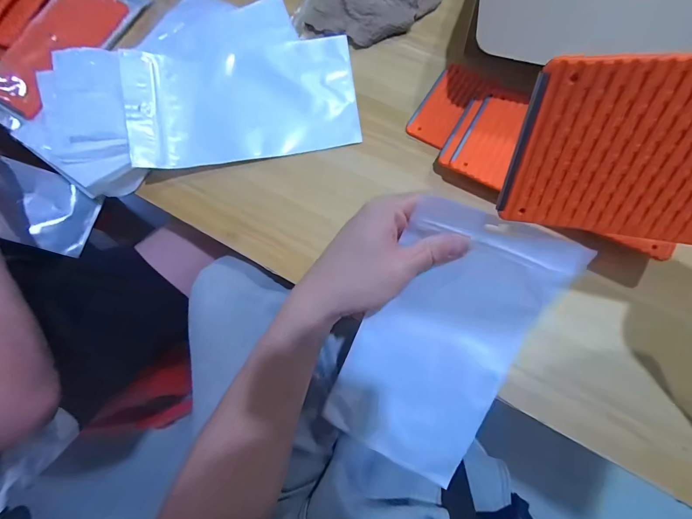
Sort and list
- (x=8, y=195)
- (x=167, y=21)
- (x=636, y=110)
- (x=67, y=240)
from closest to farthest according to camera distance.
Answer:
(x=636, y=110), (x=167, y=21), (x=8, y=195), (x=67, y=240)

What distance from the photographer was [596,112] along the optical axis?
0.547ft

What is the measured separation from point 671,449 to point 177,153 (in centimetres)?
52.5

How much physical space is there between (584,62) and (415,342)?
0.22m

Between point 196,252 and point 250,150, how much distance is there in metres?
0.19

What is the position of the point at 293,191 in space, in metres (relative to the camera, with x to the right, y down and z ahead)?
(-0.058, -0.075, 0.360)

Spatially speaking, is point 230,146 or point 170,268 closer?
point 230,146

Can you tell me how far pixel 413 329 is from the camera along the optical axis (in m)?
0.29

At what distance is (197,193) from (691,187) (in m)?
0.40

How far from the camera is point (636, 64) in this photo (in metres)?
0.15

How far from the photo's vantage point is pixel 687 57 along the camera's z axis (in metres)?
0.14

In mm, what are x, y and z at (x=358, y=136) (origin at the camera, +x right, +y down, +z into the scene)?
(14, -135, 361)

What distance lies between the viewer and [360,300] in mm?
240

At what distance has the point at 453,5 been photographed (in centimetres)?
40.0

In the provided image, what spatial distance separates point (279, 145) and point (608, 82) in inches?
11.49

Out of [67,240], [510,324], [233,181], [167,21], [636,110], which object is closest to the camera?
[636,110]

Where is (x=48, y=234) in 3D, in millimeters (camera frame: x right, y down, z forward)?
(-490, -41, 541)

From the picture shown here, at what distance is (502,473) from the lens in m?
0.35

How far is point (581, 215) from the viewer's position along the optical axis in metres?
0.21

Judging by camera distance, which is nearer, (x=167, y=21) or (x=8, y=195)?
(x=167, y=21)

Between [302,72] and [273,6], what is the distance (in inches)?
4.29

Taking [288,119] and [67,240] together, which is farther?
[67,240]

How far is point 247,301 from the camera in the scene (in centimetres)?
39.3
